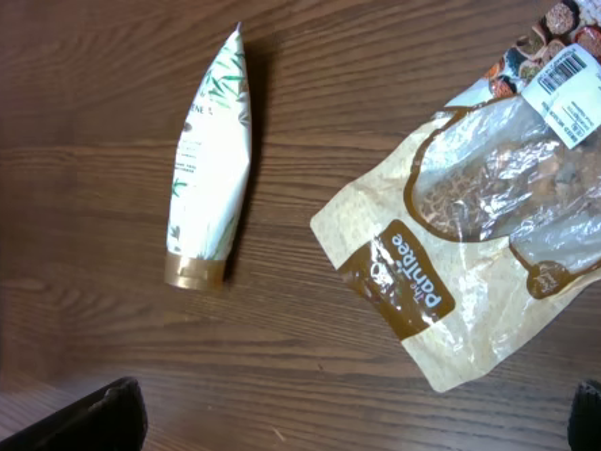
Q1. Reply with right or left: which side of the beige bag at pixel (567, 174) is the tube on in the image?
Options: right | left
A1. left

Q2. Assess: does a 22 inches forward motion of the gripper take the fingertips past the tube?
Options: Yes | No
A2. Yes

